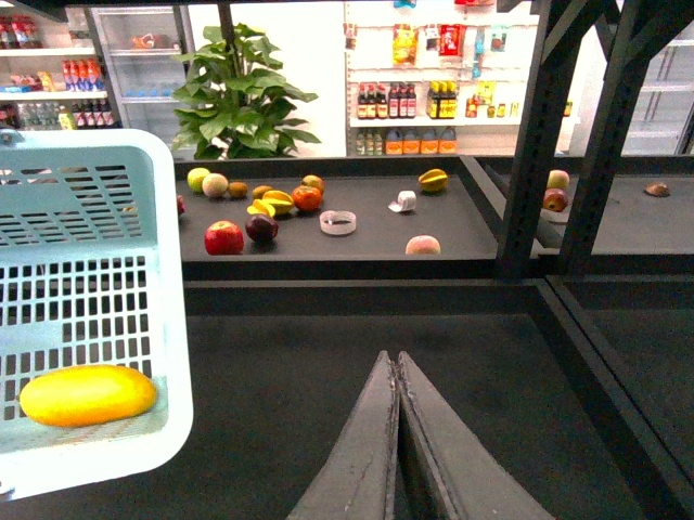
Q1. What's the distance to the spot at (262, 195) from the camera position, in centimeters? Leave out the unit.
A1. 135.0

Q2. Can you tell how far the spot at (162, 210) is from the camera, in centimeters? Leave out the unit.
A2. 37.3

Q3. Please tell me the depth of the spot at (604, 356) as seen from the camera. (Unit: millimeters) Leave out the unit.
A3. 641

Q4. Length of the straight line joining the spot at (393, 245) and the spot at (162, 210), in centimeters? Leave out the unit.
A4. 76.2

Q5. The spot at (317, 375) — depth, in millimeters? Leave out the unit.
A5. 717

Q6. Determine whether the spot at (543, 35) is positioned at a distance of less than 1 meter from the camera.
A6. yes

